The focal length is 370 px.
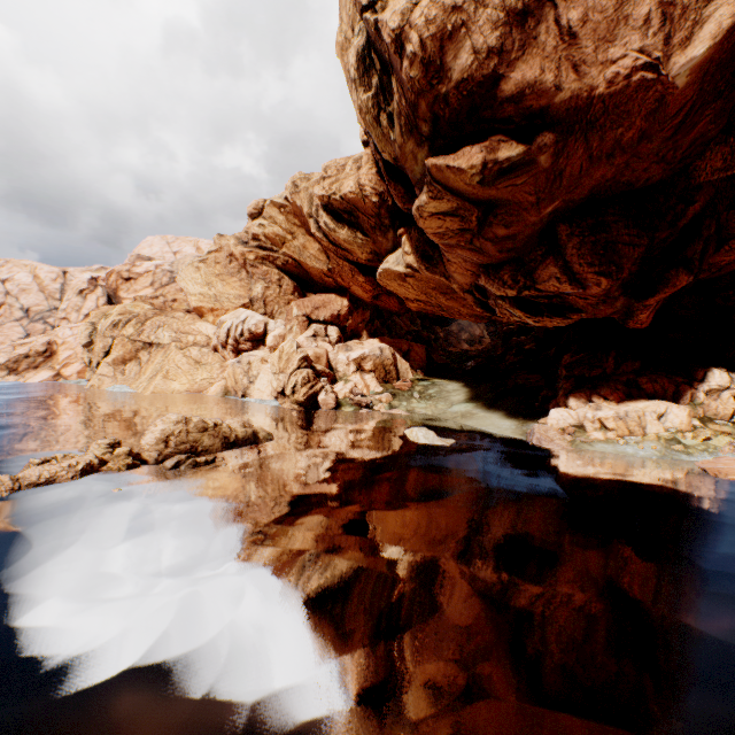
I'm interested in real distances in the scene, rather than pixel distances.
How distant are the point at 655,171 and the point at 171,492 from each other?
34.5 meters

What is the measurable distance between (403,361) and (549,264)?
29.7 metres

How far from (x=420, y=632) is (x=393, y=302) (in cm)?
5182

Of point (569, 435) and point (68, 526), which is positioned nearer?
point (68, 526)

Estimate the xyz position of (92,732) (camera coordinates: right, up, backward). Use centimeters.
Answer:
(-496, -658, -663)

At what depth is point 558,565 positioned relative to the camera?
12477mm

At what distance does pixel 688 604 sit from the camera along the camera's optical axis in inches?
421

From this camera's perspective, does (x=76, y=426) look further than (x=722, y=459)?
Yes

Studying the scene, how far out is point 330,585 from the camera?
36.5ft

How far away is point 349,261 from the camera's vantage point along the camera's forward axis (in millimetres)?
50656

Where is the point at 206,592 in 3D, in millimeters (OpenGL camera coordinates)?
(-4634, -6448, -10555)

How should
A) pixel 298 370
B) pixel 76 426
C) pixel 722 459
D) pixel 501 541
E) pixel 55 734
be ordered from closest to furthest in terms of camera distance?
pixel 55 734, pixel 501 541, pixel 722 459, pixel 76 426, pixel 298 370

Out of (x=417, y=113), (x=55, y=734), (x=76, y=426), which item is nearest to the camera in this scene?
(x=55, y=734)

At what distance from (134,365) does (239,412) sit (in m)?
33.3

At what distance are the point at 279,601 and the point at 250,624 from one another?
104 centimetres

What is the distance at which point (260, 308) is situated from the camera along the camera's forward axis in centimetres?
6519

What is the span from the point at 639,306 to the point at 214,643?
3513 centimetres

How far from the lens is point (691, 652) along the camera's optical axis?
8.91 metres

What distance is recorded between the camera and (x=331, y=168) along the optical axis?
46.7 metres

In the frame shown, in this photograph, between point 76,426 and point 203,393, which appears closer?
point 76,426

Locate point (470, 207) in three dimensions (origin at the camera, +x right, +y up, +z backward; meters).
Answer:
(7.15, 11.14, -25.55)

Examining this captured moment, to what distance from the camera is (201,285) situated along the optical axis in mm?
68750

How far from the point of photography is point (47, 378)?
6681cm
